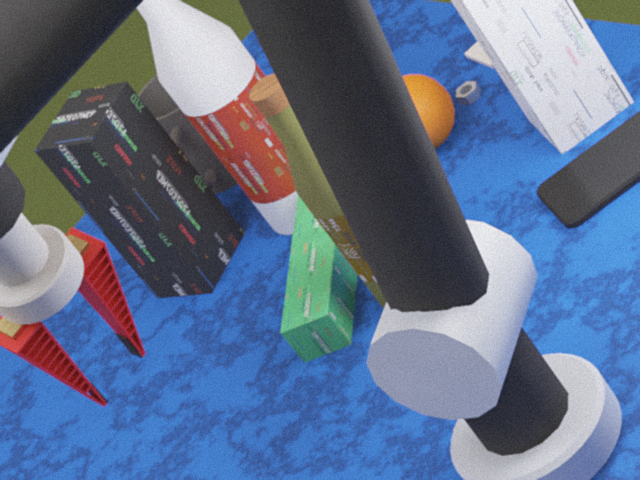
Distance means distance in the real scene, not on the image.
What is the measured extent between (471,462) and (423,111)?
42.6cm

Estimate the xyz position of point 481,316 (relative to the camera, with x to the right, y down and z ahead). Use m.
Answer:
(0.107, 0.051, 1.437)

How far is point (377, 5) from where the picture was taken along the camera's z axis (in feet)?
7.041

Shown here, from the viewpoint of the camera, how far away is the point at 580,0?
3261 mm

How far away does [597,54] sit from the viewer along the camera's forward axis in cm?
176.9

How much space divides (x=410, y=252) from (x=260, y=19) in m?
0.204

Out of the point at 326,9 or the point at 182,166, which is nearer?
the point at 326,9

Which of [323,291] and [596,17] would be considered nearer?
[323,291]

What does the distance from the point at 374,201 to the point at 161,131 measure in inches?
22.33

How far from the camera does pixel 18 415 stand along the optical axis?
196.7 centimetres

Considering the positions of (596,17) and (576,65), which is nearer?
(576,65)

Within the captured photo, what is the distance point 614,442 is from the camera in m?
1.518

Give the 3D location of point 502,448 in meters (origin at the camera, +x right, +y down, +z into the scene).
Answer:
(0.128, 0.146, 1.519)

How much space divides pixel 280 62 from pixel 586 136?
556 millimetres

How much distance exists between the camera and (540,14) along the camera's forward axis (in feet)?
5.697

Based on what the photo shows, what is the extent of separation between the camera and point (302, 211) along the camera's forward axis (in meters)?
1.879

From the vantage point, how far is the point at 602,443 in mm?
1509
